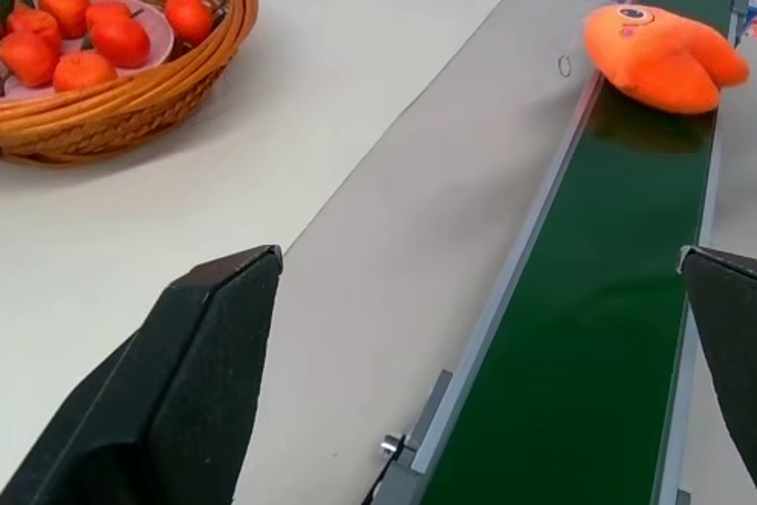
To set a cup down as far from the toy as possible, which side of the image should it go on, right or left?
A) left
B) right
A)
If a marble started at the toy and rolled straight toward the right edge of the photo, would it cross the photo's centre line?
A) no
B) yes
A)
